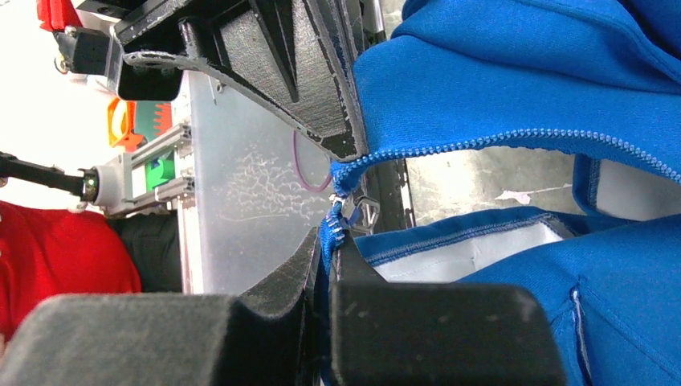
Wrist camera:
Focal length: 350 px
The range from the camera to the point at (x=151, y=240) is 0.897 m.
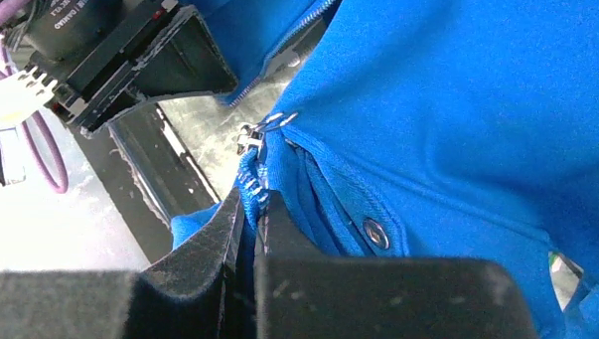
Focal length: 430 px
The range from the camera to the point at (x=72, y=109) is 0.223 m.
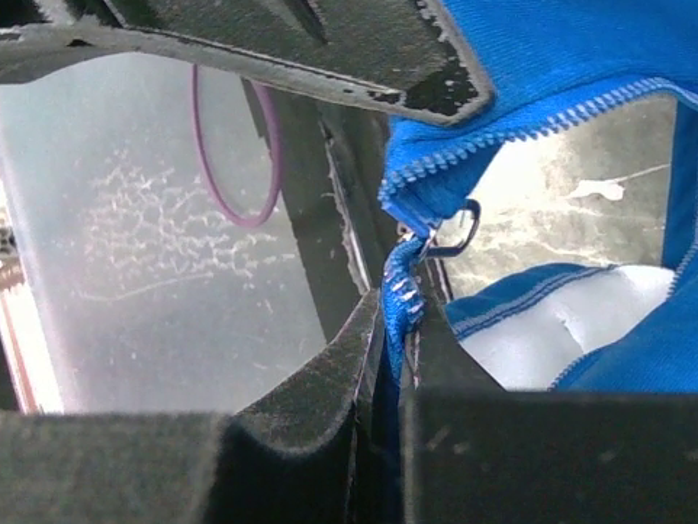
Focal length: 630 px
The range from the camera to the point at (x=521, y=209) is 0.410 m.
